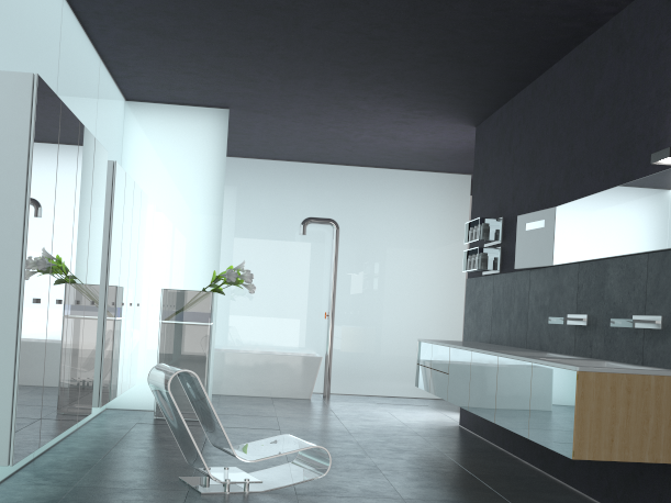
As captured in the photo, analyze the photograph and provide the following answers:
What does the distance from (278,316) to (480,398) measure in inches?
318

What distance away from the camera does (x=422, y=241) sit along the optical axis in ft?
53.1

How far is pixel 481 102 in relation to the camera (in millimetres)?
11019

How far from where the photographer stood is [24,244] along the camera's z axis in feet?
18.1

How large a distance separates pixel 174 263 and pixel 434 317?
5577 millimetres

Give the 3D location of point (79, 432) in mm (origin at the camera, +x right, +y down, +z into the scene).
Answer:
(-2535, 1792, 9629)

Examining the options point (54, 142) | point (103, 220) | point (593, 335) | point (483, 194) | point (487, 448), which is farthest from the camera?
point (483, 194)

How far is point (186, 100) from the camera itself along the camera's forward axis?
11.9 meters

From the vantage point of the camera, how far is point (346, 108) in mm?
11766

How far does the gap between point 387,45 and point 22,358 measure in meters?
4.79

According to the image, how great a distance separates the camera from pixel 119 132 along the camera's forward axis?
1169cm

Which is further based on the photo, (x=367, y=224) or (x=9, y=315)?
(x=367, y=224)

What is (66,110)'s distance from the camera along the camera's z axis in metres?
6.44

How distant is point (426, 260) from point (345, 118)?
445 cm

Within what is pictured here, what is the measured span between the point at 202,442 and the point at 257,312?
6501 millimetres

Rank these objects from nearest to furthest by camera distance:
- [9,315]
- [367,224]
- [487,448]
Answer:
[9,315] < [487,448] < [367,224]

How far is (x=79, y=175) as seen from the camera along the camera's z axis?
23.1ft

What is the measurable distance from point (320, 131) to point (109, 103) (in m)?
3.39

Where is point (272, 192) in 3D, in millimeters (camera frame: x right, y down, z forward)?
(-1022, -955, 16017)

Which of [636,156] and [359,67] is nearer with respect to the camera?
[636,156]

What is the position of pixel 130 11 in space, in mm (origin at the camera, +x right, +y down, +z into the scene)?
(-1748, -2039, 8442)

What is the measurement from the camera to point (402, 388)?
1601 cm

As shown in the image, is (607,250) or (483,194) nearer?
(607,250)
